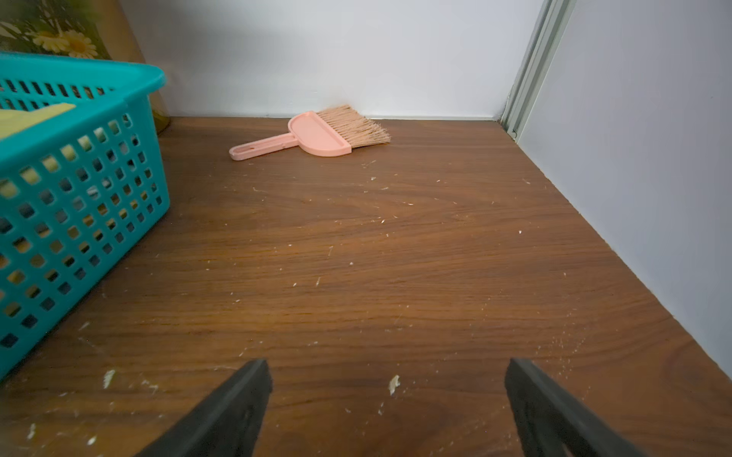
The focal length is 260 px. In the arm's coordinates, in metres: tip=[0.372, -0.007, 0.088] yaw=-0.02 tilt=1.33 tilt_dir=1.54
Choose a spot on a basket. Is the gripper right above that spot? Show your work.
Basket: pixel (82, 176)
Going straight down, the gripper lands at: (367, 430)
Offset right in the picture ≈ -0.186 m
Offset up in the picture ≈ 0.104 m
Picture right, in the arm's axes = (cos(yaw), sin(yaw)) = (cos(-0.02), sin(-0.02)) = (1.000, -0.020)
Picture up, in the arm's axes = (-sin(yaw), cos(yaw)) = (0.020, 1.000)
Move = offset right × picture right + offset up × picture up = -0.186 × (1.000, -0.020) + 0.104 × (0.020, 1.000) = (-0.184, 0.108) m
Target = tip + move = (0.372, -0.007) + (-0.184, 0.108) = (0.188, 0.101) m
Distance to move = √((-0.184)² + 0.108²) = 0.213 m
Lined up (within 0.02 m)? 0.213 ≥ 0.02, so no
